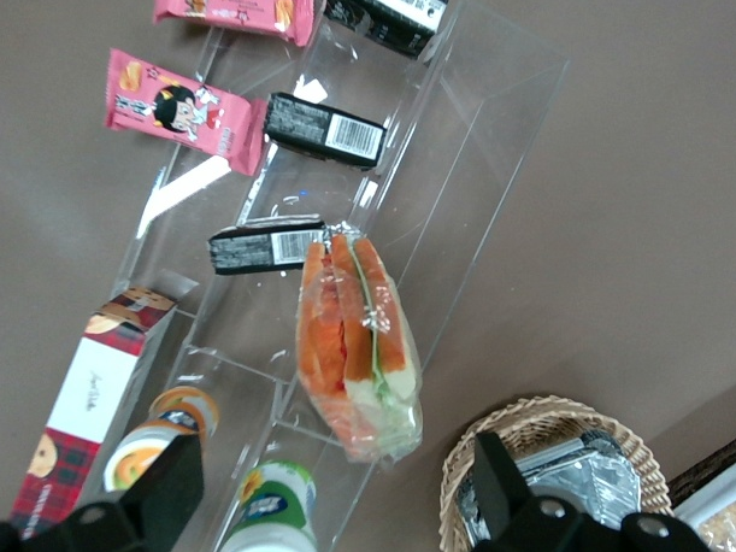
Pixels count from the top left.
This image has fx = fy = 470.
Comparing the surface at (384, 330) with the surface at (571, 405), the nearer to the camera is the surface at (384, 330).
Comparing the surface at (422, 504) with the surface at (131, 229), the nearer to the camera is the surface at (131, 229).
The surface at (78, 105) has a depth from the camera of 398 mm.
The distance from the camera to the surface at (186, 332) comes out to 437 mm.
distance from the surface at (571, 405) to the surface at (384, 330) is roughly 324 mm
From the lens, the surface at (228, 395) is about 457 mm away.
